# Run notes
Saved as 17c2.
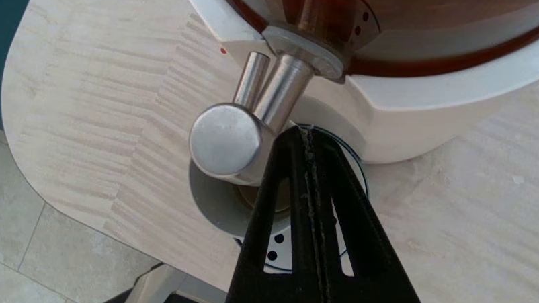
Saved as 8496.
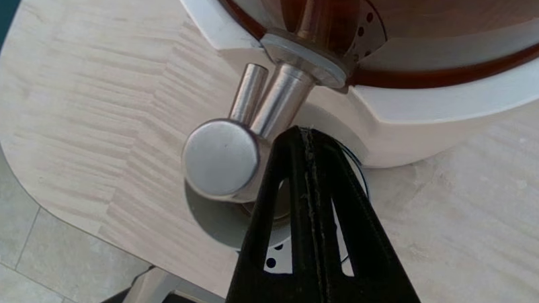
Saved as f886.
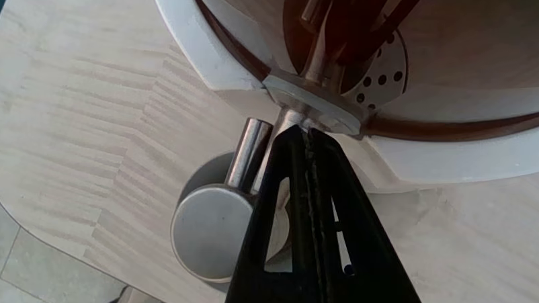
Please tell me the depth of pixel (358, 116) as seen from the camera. 12.8 centimeters
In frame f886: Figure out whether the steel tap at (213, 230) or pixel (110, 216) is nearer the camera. the steel tap at (213, 230)
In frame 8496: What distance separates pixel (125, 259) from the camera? 118.8 centimeters
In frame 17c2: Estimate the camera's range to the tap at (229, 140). 13.9 centimeters
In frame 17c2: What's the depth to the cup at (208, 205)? 25.8 centimeters
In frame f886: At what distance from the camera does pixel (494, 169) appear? 13.0 centimeters
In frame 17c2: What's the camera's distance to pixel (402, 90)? 16.2 centimeters
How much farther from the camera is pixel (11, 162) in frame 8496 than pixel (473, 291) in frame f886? 11.2 centimeters
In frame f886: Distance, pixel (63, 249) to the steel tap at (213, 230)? 35.5 centimeters
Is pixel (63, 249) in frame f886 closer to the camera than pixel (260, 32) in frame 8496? no
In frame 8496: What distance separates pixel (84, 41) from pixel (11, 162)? 15.0 centimeters
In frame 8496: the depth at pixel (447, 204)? 36.6 centimeters
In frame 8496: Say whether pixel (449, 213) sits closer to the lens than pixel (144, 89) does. yes
